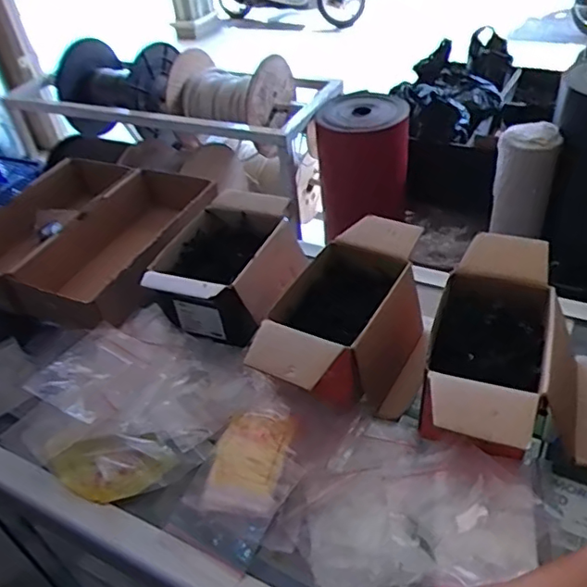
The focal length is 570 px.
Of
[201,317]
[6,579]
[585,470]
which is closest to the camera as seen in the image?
[585,470]

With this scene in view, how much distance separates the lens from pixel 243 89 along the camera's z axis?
1.662m

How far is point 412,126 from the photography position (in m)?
1.643

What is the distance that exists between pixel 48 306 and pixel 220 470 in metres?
0.278

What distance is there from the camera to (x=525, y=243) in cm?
50.2

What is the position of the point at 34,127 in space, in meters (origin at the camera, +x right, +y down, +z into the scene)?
(-0.906, -0.582, 1.995)

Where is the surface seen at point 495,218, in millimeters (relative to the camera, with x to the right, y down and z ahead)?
(468, -173, 1319)

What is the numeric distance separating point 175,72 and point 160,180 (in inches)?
35.73

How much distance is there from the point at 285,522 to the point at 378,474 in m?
0.077

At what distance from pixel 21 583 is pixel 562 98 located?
178.5cm

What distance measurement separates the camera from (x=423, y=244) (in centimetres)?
152.1

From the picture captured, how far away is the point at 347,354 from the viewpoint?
44.8cm

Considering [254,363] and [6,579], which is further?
[6,579]

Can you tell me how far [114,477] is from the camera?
46.3cm

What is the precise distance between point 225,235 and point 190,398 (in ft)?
0.639

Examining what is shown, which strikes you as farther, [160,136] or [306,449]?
[160,136]

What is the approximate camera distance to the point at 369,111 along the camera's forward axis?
1.481m

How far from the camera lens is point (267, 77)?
4.871ft

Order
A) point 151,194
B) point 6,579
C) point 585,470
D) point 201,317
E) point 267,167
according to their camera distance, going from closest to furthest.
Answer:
point 585,470 < point 201,317 < point 151,194 < point 6,579 < point 267,167

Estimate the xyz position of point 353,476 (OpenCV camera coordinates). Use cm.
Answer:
(4.5, 13.8, 42.9)

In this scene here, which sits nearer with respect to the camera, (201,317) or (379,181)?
(201,317)

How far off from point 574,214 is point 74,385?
3.916 feet

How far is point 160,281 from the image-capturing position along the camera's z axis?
1.719 ft
